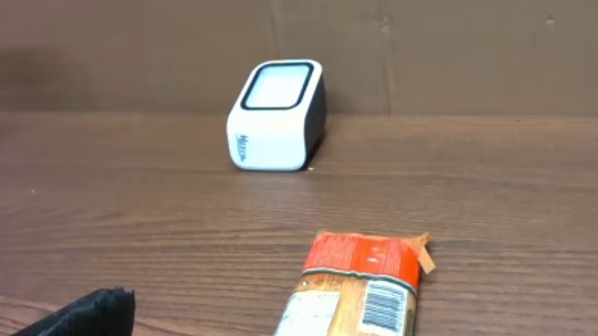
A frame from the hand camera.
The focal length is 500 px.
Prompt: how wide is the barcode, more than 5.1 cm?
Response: no

